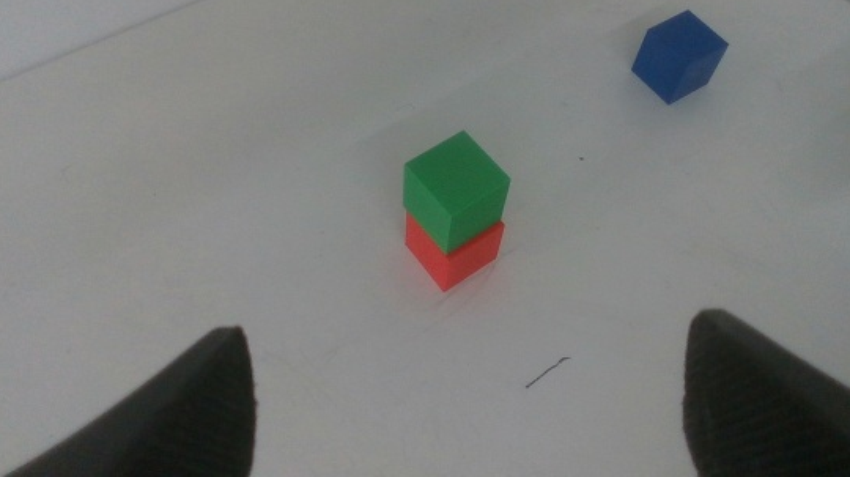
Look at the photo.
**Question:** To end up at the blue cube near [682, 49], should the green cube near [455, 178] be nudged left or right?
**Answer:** right

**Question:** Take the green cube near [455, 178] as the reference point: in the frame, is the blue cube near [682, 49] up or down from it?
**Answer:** up

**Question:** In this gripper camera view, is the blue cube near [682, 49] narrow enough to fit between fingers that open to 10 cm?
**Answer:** yep

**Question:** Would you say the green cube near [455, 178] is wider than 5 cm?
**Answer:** yep

